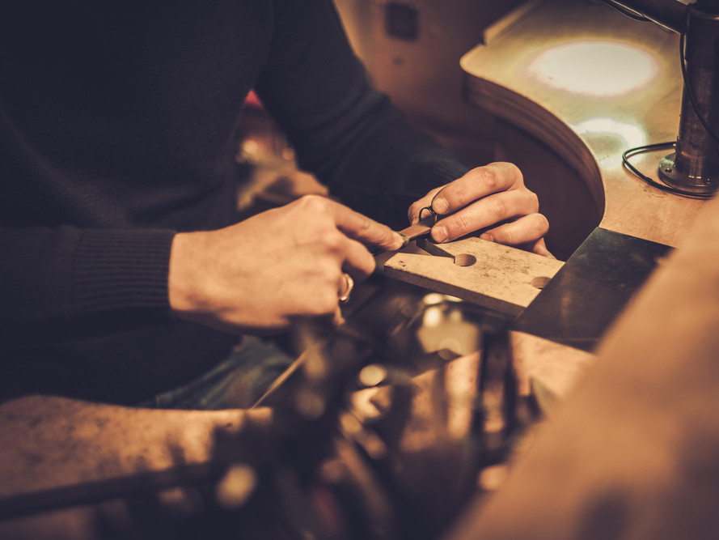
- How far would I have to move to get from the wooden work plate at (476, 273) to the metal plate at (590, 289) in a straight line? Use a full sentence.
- The segment joining the wooden work plate at (476, 273) and the metal plate at (590, 289) has a length of 9.1 cm.
